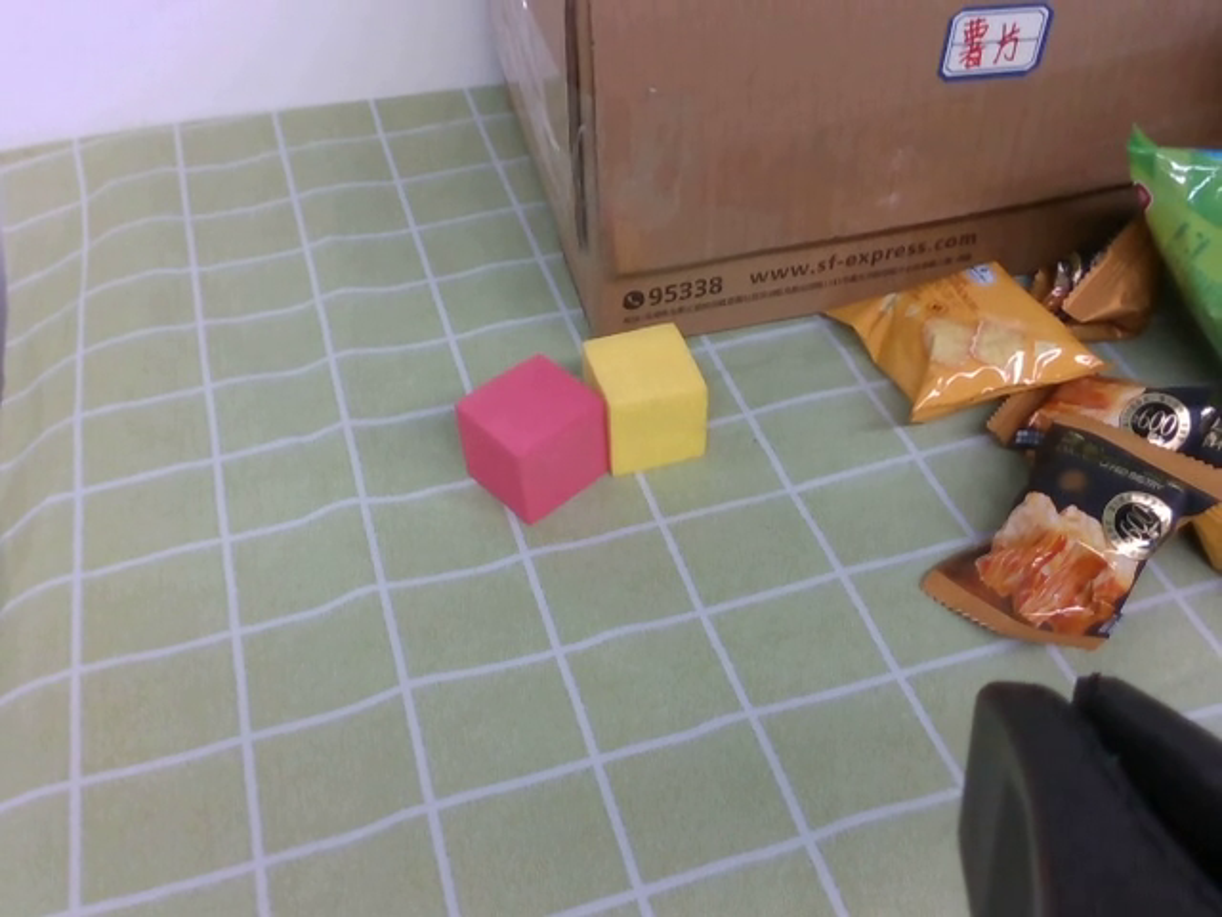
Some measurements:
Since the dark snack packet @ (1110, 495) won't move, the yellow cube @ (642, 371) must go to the right in the image to meet it.
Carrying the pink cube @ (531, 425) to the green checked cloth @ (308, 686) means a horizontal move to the left in the frame.
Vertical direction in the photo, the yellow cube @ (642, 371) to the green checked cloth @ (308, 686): down.
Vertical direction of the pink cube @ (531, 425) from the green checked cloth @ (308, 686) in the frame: up
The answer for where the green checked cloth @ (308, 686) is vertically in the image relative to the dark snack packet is down.
